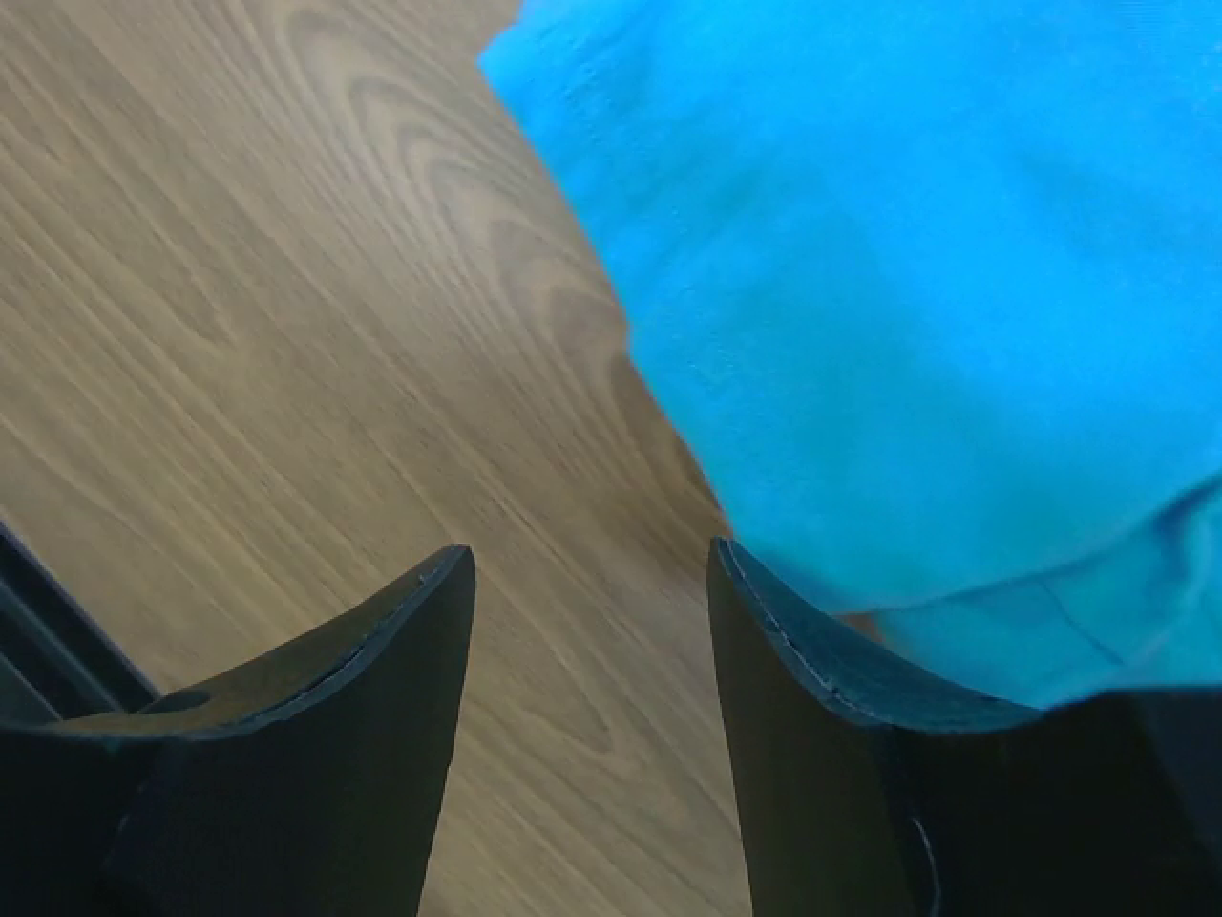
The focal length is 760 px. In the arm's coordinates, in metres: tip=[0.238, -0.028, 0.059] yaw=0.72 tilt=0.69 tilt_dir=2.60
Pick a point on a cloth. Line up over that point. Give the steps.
Cloth: pixel (905, 239)
Going straight down, the gripper lands at: (631, 510)
Error right in the image ≈ 0.057 m
Error up in the image ≈ 0.060 m
Image right, in the arm's axes = (cos(yaw), sin(yaw)) = (cos(0.72), sin(0.72)) = (0.752, 0.659)
Image up, in the arm's axes = (-sin(yaw), cos(yaw)) = (-0.659, 0.752)
Move = error right × image right + error up × image up = 0.057 × (0.752, 0.659) + 0.060 × (-0.659, 0.752) = (0.003, 0.083) m
Target = tip + move = (0.238, -0.028) + (0.003, 0.083) = (0.241, 0.055) m
Length of the move = √(0.003² + 0.083²) = 0.083 m
Lined up before moving (within 0.02 m)? 0.083 ≥ 0.02, so no
